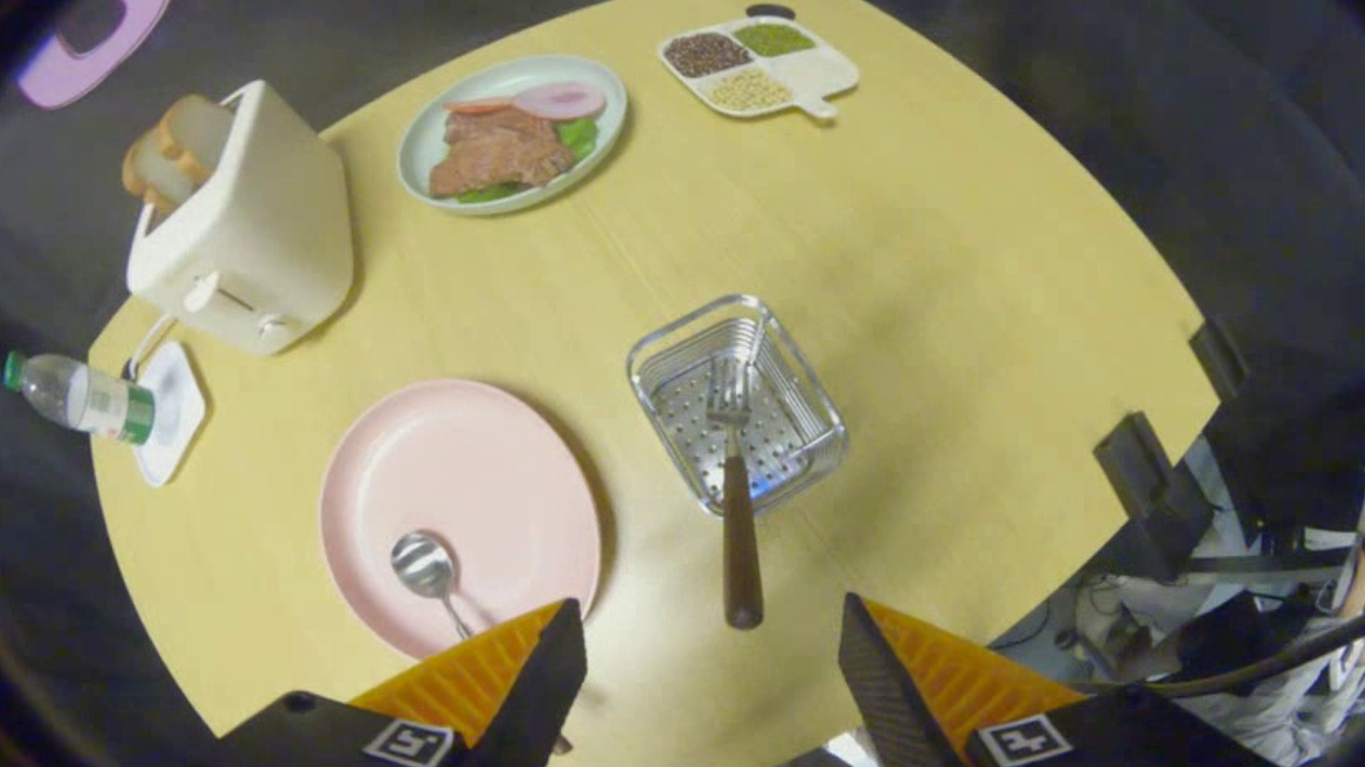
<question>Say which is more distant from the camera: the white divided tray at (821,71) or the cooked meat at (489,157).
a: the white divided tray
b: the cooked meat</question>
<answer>a: the white divided tray</answer>
